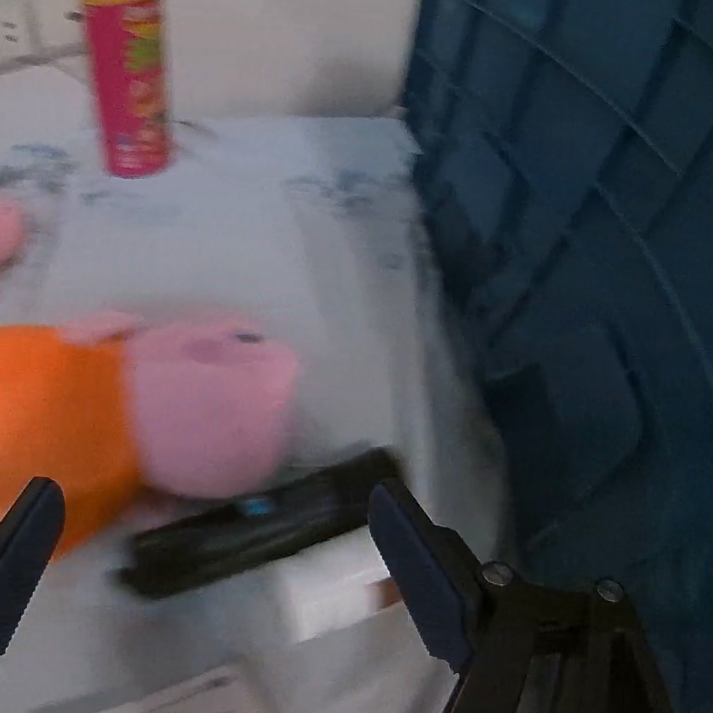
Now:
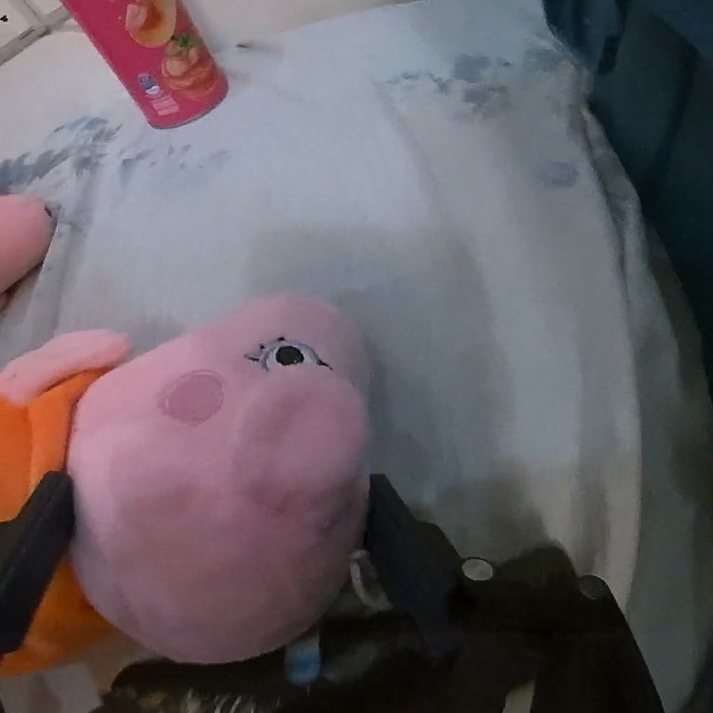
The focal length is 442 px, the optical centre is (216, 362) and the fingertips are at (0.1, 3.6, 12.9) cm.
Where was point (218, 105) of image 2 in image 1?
[168, 169]
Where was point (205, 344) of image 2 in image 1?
[197, 326]
